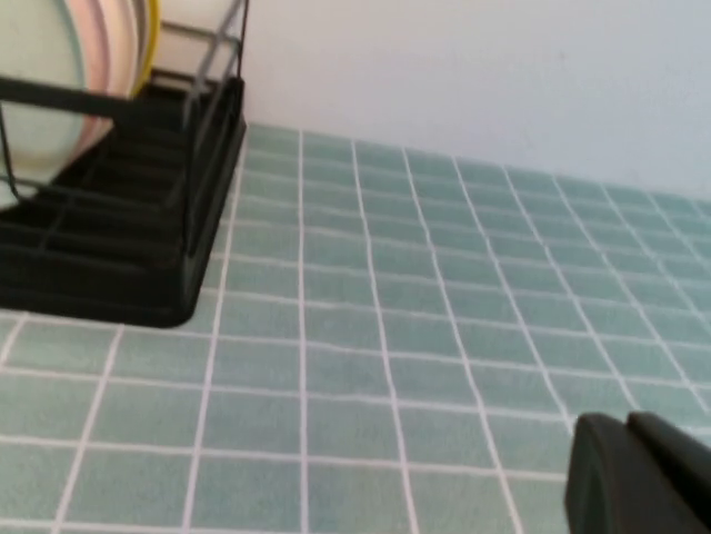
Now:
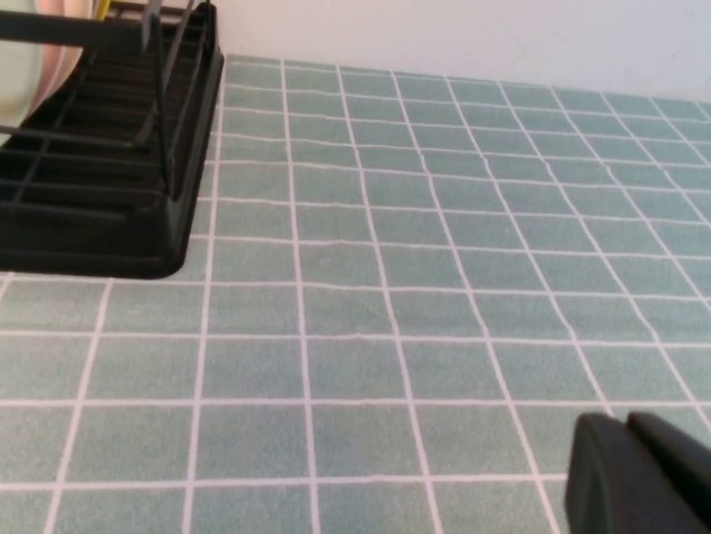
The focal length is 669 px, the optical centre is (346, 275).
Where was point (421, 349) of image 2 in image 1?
[417, 415]
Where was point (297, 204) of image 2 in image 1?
[305, 266]
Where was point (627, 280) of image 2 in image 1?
[617, 362]
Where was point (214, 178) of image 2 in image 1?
[228, 237]
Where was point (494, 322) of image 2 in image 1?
[489, 393]
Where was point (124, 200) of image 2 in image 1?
[144, 252]
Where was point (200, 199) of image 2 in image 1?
[213, 256]
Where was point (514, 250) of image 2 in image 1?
[511, 326]
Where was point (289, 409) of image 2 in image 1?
[285, 465]
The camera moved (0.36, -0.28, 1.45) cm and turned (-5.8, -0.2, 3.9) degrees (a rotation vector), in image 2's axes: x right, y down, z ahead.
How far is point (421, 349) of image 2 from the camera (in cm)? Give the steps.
Match in image 1: (417, 415)
Lens distortion: small
Corrected for the turn = (417, 415) rotated by (5.8, 0.2, -3.9) degrees = (425, 341)
Parallax in y = 341 - 349 = -8 px, too small to triangulate
Depth: about 32.3 cm
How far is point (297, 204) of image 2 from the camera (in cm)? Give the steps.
Match in image 1: (305, 266)
Lens distortion: small
Corrected for the turn = (305, 266) rotated by (5.8, 0.2, -3.9) degrees = (304, 201)
Parallax in x = 304 - 297 = 7 px, too small to triangulate
Depth: about 39.4 cm
